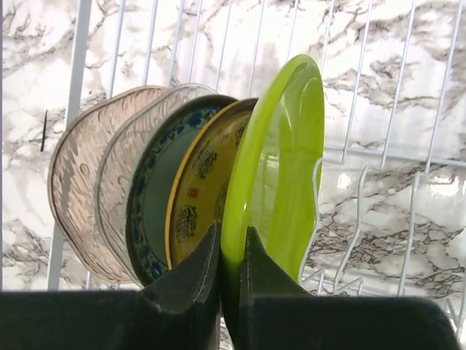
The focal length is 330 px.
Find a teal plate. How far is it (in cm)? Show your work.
Pixel: (156, 169)
Edge pixels: (132, 265), (200, 97)
Apparent size = sqrt((200 - 132)^2 + (265 - 97)^2) = 181 px
Actual size ≈ 10.6 cm
Distance from the camera = focal length * actual size / apparent size = 330 * 10.6 / 181 = 19.3 cm
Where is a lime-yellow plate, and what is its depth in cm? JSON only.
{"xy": [269, 196], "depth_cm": 19.3}
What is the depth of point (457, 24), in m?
0.255
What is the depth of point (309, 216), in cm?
22.9
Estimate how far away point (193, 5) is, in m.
0.328
